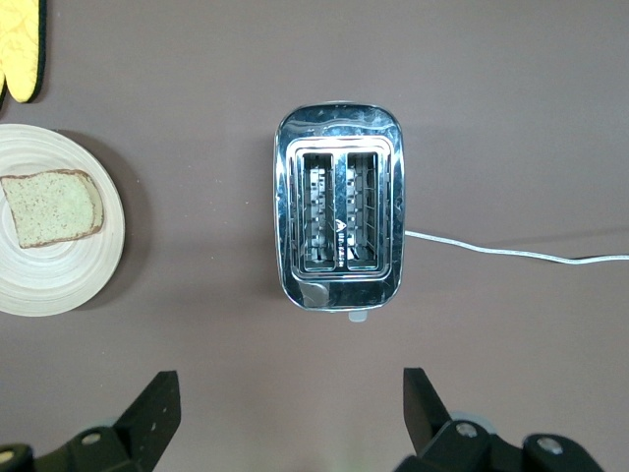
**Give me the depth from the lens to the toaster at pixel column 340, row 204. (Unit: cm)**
45.0 cm.

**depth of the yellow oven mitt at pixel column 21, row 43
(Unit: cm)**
57.0 cm.

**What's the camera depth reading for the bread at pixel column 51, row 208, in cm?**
59.4 cm.

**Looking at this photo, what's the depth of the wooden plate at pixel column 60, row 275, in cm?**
62.6 cm.

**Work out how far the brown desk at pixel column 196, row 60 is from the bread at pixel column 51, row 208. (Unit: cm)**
32.7 cm.

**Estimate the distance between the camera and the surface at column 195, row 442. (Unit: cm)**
69.0 cm.

